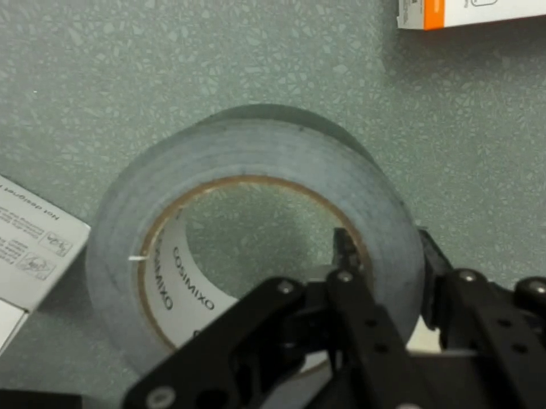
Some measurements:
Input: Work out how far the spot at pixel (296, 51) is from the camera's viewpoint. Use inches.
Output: Approx. 10.0 inches
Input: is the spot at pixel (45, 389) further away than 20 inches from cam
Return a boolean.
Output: False
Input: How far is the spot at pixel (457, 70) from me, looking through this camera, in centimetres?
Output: Approx. 25.8 centimetres
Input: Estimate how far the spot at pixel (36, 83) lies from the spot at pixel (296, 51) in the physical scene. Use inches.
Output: Approx. 6.1 inches
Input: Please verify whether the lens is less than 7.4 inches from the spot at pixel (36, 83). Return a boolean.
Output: False
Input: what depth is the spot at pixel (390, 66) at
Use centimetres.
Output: Approx. 25.7 centimetres
